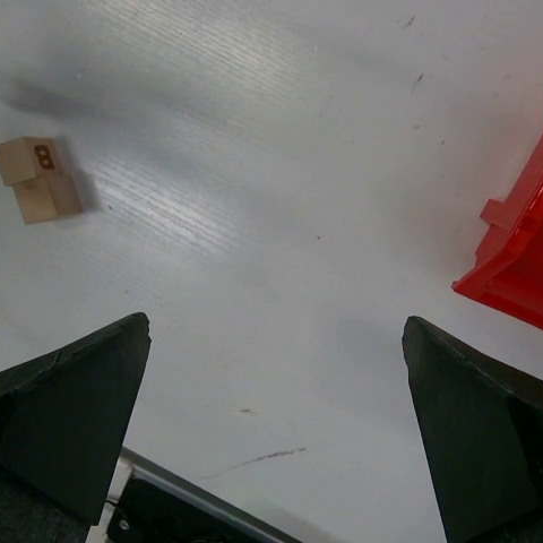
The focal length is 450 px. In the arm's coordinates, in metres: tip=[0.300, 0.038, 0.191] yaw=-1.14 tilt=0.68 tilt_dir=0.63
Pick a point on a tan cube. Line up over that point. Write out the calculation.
Tan cube: at (24, 158)
Spot straight below the gripper: (326, 242)
Error right in the image: about -0.213 m
Error up in the image: about 0.061 m
Image right, in the arm's axes = (cos(yaw), sin(yaw)) = (cos(-1.14), sin(-1.14)) = (0.418, -0.909)
Image up, in the arm's axes = (-sin(yaw), cos(yaw)) = (0.909, 0.418)
Move = error right * image right + error up * image up = -0.213 * (0.418, -0.909) + 0.061 * (0.909, 0.418) = (-0.034, 0.219) m
Goal = tip + move = (0.300, 0.038) + (-0.034, 0.219) = (0.266, 0.257) m
Distance to move = sqrt((-0.034)^2 + 0.219^2) = 0.222 m
Lined up before the move (within 0.02 m)? 0.222 >= 0.02, so no
